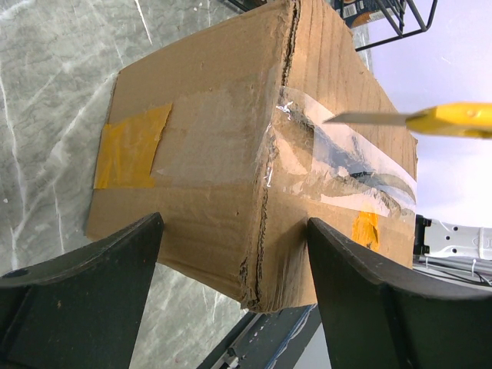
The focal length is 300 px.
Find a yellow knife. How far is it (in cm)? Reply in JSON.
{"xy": [462, 119], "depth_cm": 9.4}
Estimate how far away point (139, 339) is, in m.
0.279
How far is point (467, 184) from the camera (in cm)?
73.8
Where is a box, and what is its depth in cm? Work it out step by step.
Pixel: (198, 101)
Edge pixels: (189, 36), (292, 306)
Apparent size = sqrt((292 - 189)^2 + (306 - 36)^2) = 289 px
Physical size: about 15.3 cm
Depth = focal length * physical size / apparent size = 300 * 15.3 / 289 = 15.9 cm
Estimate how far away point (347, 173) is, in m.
0.174
